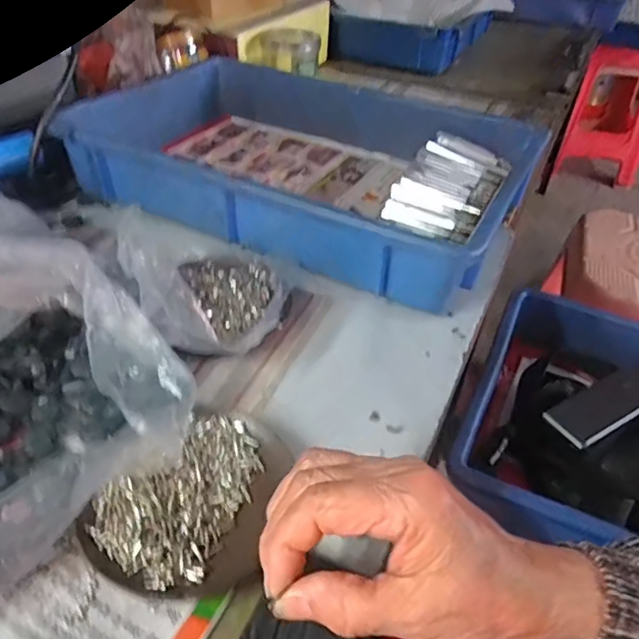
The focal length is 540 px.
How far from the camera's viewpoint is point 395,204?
1.725 feet

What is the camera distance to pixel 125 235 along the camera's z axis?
19.80 inches

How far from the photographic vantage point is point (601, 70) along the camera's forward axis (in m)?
2.112

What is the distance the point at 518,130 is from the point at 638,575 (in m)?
0.467

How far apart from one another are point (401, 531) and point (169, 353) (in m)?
0.194

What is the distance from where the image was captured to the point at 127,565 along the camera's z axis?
0.864ft

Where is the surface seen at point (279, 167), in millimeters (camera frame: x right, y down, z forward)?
(-46, -178, 633)

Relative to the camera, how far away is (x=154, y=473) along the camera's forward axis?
299 mm

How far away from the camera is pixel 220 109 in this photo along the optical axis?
0.736 meters

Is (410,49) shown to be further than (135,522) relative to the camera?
Yes

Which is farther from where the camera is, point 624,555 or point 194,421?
point 194,421

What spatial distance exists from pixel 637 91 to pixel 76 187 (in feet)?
7.753

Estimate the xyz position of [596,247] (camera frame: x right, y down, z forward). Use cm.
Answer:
(45.2, -11.8, 88.4)

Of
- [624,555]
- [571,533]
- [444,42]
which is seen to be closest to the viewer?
[624,555]

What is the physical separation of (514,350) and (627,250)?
38.5 centimetres

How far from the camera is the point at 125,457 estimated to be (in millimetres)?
311

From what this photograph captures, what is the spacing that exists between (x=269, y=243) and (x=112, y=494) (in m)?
0.251

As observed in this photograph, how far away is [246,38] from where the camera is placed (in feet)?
2.424

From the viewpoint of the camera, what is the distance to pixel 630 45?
1934 mm

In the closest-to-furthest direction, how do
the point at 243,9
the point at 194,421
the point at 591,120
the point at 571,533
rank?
the point at 194,421
the point at 571,533
the point at 243,9
the point at 591,120

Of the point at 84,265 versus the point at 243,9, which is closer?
the point at 84,265

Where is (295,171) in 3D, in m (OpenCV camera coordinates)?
(-0.028, -0.172, 0.630)

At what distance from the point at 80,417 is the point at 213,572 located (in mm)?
139
